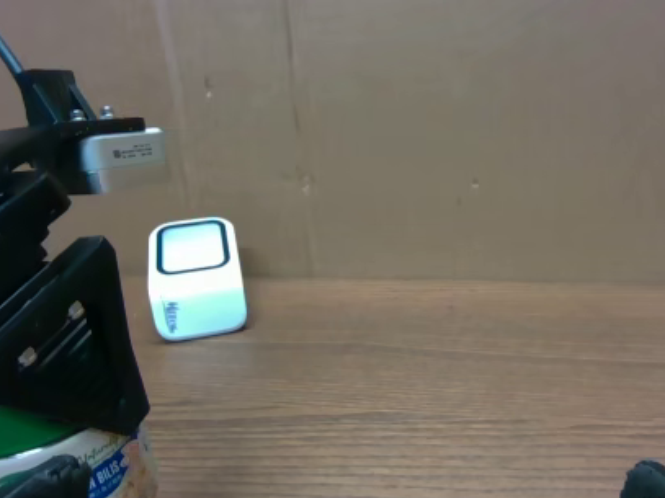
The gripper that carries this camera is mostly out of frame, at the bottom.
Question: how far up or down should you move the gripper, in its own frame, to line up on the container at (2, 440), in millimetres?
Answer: Down 55 millimetres.

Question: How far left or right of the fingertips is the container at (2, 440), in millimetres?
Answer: Left 132 millimetres.

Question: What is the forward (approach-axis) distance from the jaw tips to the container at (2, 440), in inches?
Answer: 3.0 inches.

